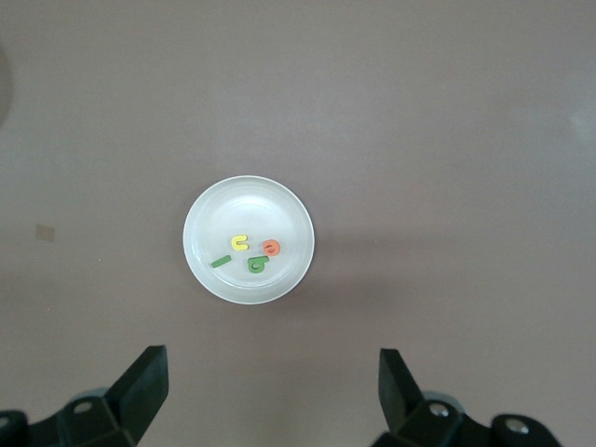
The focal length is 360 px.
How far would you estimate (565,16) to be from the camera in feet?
1.719

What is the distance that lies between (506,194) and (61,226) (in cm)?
70.3

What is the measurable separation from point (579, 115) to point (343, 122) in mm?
359

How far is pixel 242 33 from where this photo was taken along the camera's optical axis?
53.1cm

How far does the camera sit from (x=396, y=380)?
0.398ft

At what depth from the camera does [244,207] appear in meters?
0.559

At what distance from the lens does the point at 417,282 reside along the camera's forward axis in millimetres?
575

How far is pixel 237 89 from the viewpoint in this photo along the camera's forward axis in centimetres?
54.1

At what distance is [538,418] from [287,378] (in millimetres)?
425

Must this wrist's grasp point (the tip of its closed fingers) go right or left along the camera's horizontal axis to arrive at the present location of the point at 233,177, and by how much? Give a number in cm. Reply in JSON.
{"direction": "left", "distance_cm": 8.9}

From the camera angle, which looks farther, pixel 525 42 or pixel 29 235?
pixel 29 235

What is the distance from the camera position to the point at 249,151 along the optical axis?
0.553 m

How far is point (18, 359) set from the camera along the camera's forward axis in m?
0.598

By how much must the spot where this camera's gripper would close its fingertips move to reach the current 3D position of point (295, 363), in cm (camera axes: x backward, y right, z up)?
(-43.0, 0.3, -16.9)

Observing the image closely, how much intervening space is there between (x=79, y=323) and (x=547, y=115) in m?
0.811

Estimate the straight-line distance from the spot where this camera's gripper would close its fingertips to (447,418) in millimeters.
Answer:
82

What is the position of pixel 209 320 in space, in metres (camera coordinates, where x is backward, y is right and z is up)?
(-0.587, -0.149, -0.156)

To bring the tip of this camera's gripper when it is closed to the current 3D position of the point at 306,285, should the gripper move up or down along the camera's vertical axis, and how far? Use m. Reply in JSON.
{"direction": "down", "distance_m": 0.037}

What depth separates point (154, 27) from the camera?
53.1cm

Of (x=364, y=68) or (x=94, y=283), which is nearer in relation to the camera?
(x=364, y=68)

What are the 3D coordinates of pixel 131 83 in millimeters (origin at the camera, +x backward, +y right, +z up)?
(-541, -255, 214)

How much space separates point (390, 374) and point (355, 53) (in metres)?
0.512

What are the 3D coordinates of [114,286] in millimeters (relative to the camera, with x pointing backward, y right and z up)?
(-581, -302, -100)

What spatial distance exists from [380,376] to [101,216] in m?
0.552

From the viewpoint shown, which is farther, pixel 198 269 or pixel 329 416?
pixel 329 416
